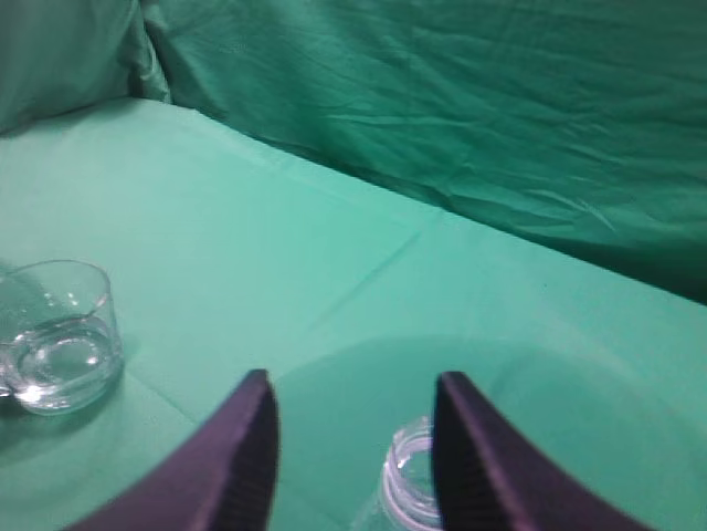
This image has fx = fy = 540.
Comparing how far the point at (400, 79) and the point at (69, 339) are from the camera, the nearer is the point at (69, 339).
Comparing the point at (17, 258) with the point at (656, 385), the object at greater depth is the point at (17, 258).
Measured point to point, the point at (656, 385) and the point at (17, 258) are 56.6cm apart.
Checking the point at (339, 365) against the point at (154, 56), the farther from the camera turns out to be the point at (154, 56).
A string stretched from the point at (400, 79) to the point at (69, 339) would measure 41.3cm.
From the point at (154, 56) to the point at (339, 365) it is 63.4cm.
In this image, the depth of the point at (177, 298) is roughly 47.7cm.
